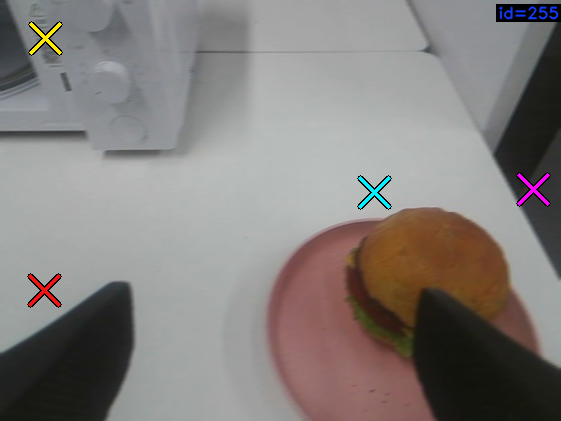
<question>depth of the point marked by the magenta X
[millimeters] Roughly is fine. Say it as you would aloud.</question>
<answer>One thousand two hundred forty millimetres.</answer>
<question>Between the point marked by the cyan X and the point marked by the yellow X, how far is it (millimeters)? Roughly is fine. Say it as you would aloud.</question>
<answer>Three hundred fifty-one millimetres.</answer>
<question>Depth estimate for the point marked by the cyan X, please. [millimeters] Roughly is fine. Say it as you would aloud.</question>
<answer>Four hundred ninety-six millimetres.</answer>
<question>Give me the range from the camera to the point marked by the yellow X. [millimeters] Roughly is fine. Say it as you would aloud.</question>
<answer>Four hundred seventeen millimetres.</answer>
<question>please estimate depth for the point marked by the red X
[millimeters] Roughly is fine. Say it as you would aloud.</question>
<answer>Four hundred eight millimetres.</answer>
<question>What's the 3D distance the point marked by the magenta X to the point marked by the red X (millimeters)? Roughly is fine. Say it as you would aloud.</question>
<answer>One thousand two hundred sixteen millimetres.</answer>
